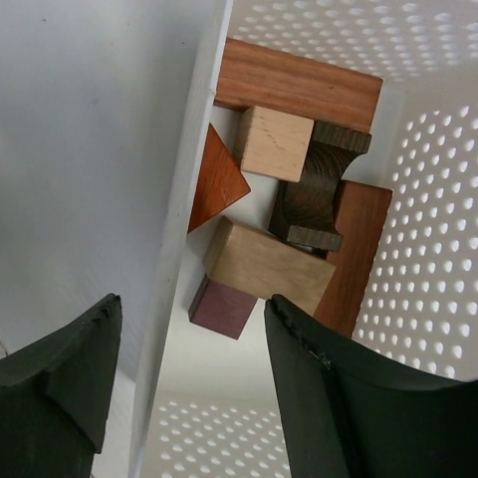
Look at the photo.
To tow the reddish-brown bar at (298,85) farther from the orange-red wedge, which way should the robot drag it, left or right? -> Right.
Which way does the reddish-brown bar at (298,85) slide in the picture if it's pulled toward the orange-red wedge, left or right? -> Left.
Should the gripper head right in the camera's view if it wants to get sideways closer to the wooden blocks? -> Yes.
